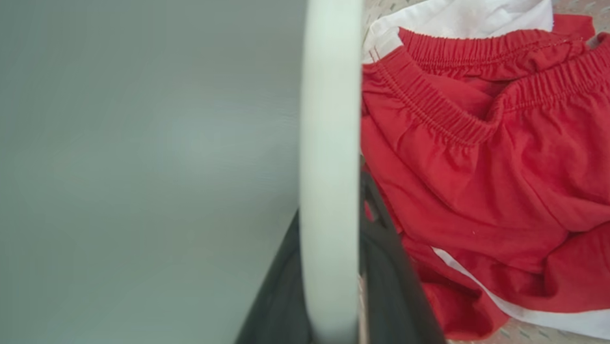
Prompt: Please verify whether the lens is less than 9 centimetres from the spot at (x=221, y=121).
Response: no

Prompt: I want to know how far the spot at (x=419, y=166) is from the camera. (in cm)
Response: 15.6 centimetres

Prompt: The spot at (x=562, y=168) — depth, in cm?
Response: 14.9 centimetres

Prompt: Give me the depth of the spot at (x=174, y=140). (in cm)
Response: 21.5 centimetres

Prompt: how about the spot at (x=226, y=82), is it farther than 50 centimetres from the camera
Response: no

